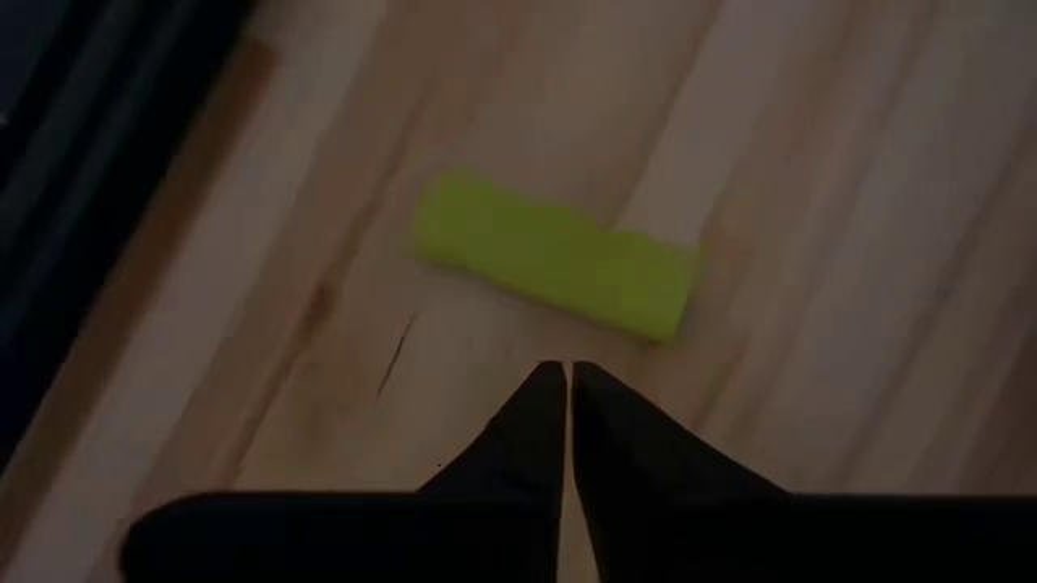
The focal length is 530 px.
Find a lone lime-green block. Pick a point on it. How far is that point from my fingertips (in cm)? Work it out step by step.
Where the fingertips would meet: pixel (570, 388), depth ≈ 11.0 cm
Lone lime-green block: pixel (554, 261), depth ≈ 14.3 cm
Ahead = object depth − fingertip depth = 14.3 − 11.0 = 3.3 cm
Right of the fingertips ≈ -0.1 cm
Down from the fingertips ≈ -2.9 cm
Straight-line distance = √(ahead² + right² + down²) = √(3.3² + (-0.1)² + (-2.9)²) = 4.4 cm
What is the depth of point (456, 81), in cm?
16.1
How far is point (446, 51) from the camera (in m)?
0.162
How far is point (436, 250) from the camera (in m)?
0.150
